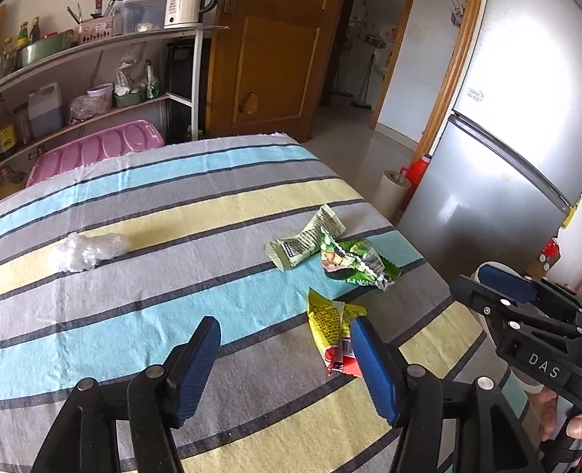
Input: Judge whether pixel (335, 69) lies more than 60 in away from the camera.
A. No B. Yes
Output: B
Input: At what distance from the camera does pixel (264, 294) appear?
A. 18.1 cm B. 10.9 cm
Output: A
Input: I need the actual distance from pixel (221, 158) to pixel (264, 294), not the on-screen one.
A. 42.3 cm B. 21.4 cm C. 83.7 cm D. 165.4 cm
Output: B
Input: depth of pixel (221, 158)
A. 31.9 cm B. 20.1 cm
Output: A
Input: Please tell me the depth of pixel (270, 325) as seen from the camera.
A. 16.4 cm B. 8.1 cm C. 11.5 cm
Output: A
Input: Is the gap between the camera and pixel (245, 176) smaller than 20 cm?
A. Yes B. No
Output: B
